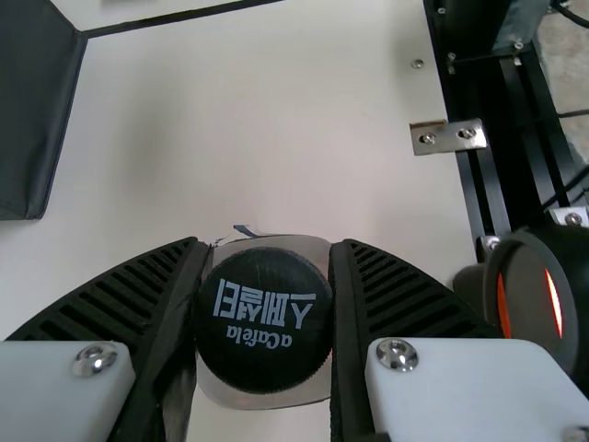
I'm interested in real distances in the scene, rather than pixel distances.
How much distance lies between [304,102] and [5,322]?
1.344ft

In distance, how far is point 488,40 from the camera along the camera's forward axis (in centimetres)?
37.6

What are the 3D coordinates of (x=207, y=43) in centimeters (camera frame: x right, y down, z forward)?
(-11.5, -22.6, 47.0)

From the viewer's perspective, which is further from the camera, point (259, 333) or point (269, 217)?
point (269, 217)

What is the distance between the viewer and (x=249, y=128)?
414 millimetres

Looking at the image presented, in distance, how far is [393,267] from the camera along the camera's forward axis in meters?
0.10

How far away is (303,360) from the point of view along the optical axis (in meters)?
0.09

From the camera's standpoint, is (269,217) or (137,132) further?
(137,132)

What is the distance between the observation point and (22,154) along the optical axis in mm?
414

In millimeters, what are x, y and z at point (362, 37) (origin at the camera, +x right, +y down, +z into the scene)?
(81, -214, 428)

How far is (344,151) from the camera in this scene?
382mm

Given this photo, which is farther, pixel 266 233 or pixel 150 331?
pixel 266 233

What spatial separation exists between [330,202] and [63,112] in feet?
1.24

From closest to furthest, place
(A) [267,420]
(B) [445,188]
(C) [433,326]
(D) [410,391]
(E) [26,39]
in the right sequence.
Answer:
1. (D) [410,391]
2. (C) [433,326]
3. (A) [267,420]
4. (B) [445,188]
5. (E) [26,39]

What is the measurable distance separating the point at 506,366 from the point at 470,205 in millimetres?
306

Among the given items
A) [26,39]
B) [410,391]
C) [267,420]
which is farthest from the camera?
[26,39]

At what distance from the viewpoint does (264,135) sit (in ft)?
1.33

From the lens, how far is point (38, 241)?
1.361 feet

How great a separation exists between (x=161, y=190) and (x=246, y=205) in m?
0.10

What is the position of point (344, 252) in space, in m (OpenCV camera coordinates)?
(0.016, 0.012, 0.116)

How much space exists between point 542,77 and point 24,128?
0.58 meters

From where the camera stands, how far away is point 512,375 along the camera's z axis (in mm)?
62

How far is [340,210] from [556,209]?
0.20 meters
